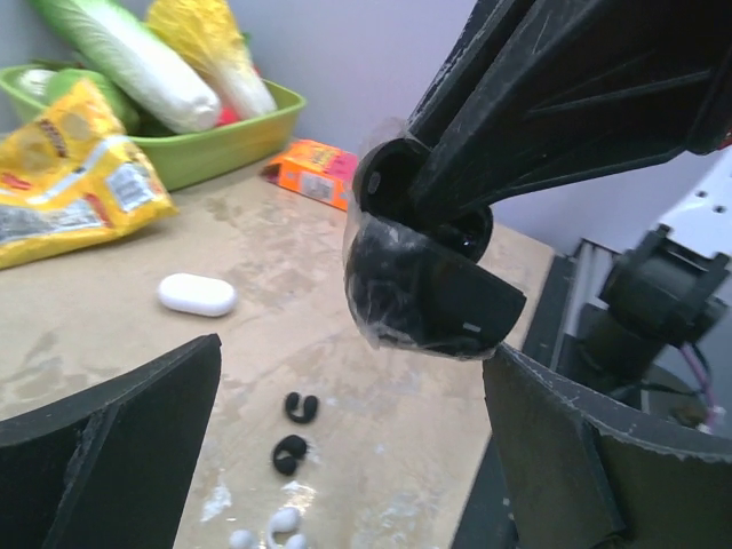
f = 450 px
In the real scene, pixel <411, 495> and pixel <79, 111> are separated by 47.4 centimetres, point to point.
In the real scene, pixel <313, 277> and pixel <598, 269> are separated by 42.0 centimetres, point to point.
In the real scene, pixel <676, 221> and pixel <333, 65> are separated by 57.9 centimetres, point to point.
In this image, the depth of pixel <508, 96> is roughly 10.1 centimetres.
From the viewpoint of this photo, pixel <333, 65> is 73.9 centimetres away.
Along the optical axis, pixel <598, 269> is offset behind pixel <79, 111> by 19.4 centimetres.
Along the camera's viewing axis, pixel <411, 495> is 30.8 centimetres out.
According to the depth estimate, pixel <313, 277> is 48.1 centimetres from the camera.
